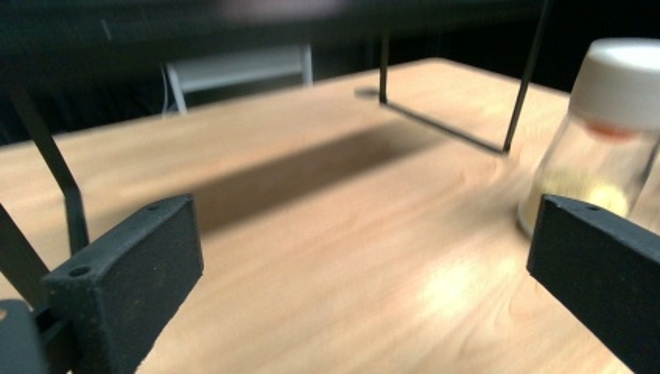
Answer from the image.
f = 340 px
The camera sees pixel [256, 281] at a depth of 17.8 cm.
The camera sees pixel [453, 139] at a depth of 32.5 cm.
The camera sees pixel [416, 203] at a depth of 23.7 cm.
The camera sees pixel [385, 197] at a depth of 24.3 cm.
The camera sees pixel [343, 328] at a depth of 15.7 cm.
